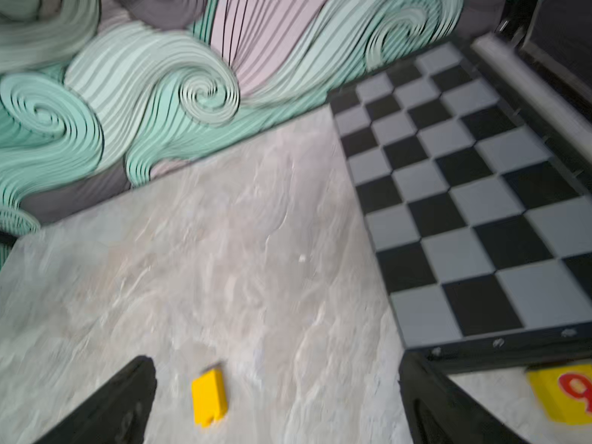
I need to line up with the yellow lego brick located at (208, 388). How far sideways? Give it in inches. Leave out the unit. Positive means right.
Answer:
-3
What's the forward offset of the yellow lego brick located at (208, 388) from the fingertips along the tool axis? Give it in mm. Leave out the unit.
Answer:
108
